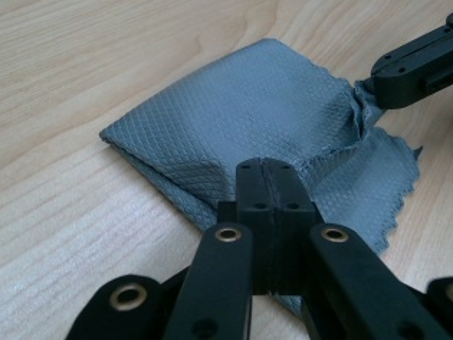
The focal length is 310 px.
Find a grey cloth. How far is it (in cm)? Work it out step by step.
Location: (262, 105)
Edges: (157, 94), (395, 213)
Size in the image = sqrt((395 - 157)^2 + (213 - 94)^2) = 266 px
True size: about 12.5 cm
Depth = focal length * true size / size in the image = 310 * 12.5 / 266 = 14.6 cm
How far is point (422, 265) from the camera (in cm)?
14.0
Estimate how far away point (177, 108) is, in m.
0.12
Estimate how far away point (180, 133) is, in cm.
11.5
